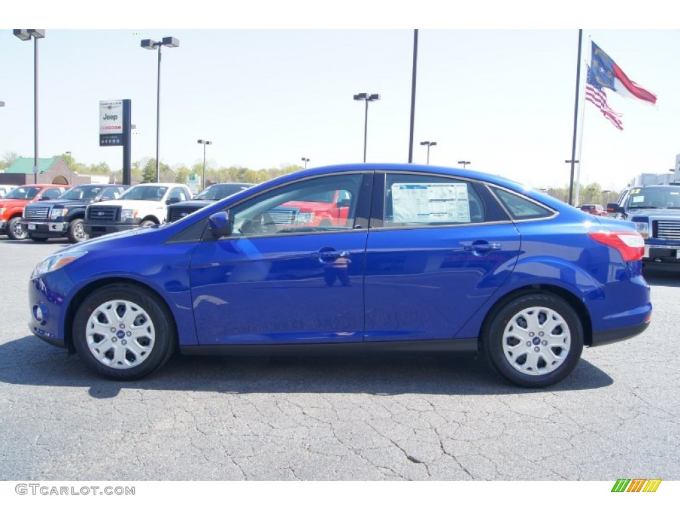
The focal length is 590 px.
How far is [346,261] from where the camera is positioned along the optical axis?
14.0 feet

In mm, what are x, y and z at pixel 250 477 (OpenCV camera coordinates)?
(-467, 1153, 3053)

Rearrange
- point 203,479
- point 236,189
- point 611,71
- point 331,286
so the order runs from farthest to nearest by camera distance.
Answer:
1. point 611,71
2. point 236,189
3. point 331,286
4. point 203,479

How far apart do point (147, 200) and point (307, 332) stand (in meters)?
12.4

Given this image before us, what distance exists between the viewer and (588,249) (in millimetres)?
4391

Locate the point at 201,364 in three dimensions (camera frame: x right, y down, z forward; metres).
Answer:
(-1.17, 0.92, 4.97)

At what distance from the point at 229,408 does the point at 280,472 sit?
1.00 meters

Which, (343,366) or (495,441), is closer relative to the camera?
(495,441)

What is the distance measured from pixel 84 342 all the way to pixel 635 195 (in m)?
11.3

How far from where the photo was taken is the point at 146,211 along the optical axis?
15.0 meters

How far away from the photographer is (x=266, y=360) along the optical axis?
16.8 feet

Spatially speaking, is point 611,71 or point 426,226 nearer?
point 426,226

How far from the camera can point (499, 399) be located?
4242mm

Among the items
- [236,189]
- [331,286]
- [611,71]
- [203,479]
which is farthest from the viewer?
[611,71]

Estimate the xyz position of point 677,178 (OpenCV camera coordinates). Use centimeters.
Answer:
(1690, -385, 2950)

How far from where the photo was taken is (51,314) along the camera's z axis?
4.48 meters

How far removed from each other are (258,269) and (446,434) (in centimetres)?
175

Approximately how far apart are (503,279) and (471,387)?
87 centimetres

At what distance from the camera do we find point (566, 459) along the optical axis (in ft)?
10.8

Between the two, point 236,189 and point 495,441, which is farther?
point 236,189

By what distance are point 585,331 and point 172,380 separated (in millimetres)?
3208

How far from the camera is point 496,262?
4340mm

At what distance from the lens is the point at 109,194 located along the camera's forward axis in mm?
18297
